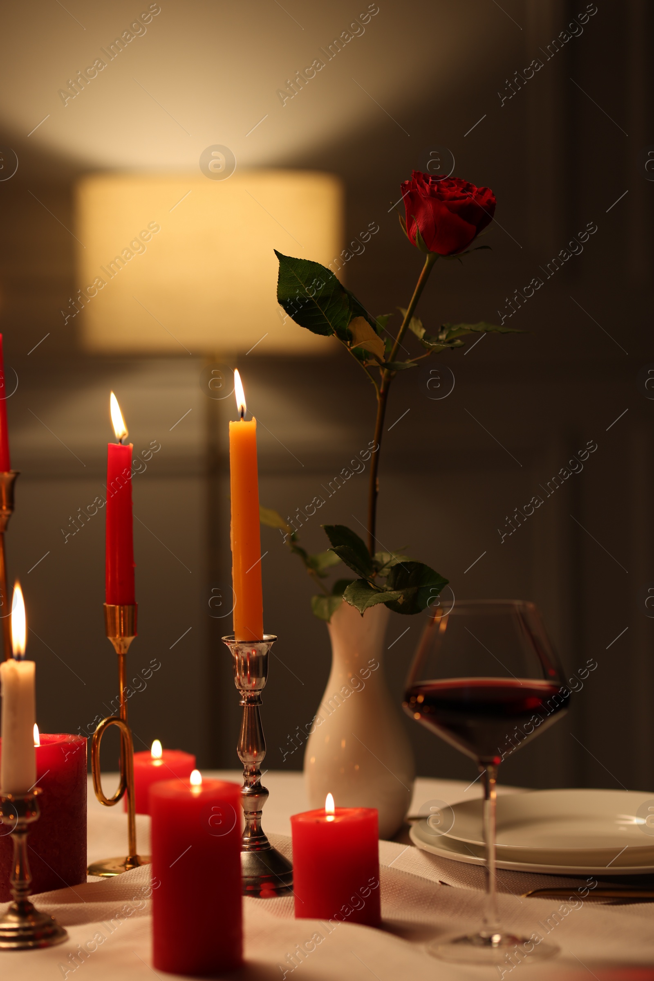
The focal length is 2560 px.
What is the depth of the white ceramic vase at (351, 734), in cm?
226.0
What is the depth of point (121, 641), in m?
2.13
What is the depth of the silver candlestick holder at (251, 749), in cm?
208.4
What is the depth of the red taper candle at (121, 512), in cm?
212.0
